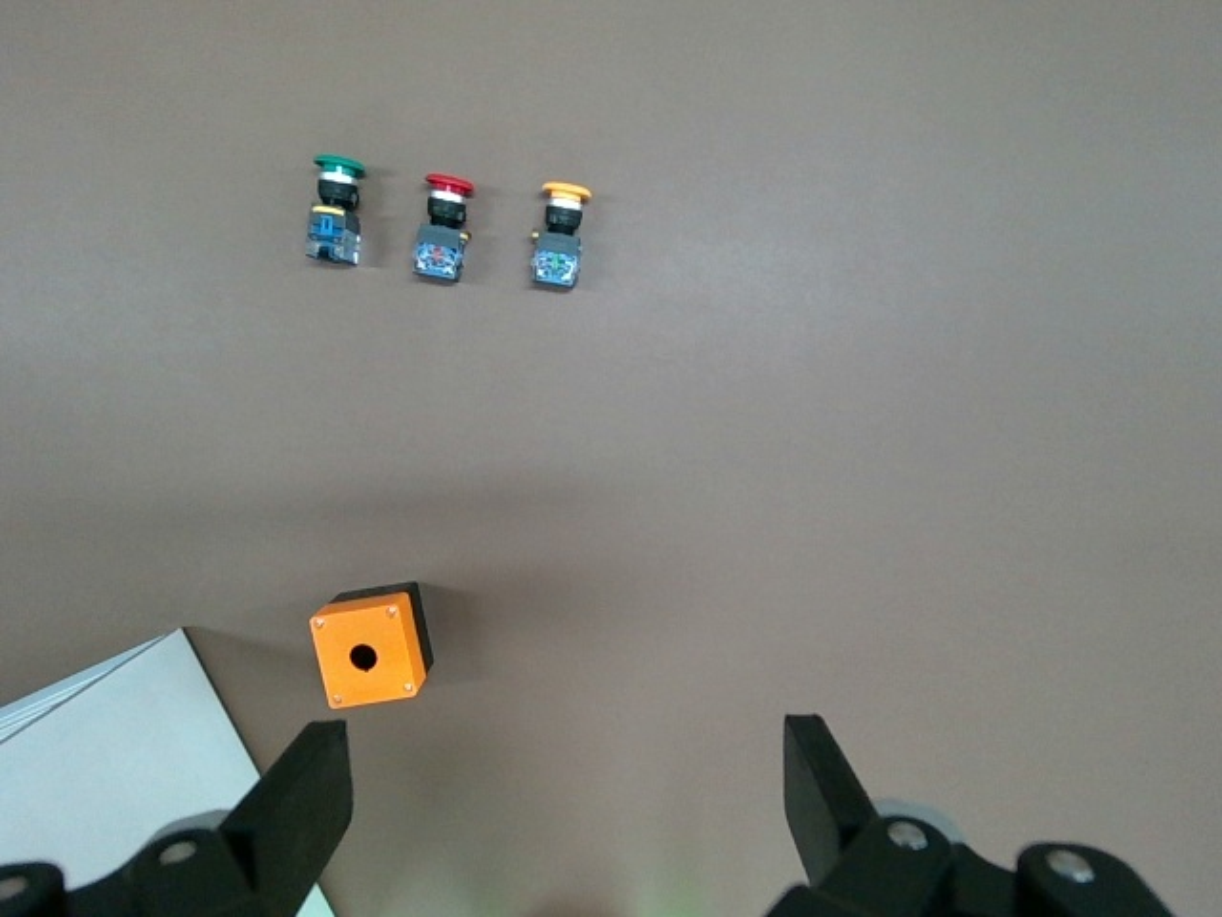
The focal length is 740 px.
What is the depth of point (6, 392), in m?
0.610
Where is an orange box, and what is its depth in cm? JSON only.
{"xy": [371, 631], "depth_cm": 58.3}
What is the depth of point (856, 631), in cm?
65.5
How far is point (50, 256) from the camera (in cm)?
59.6
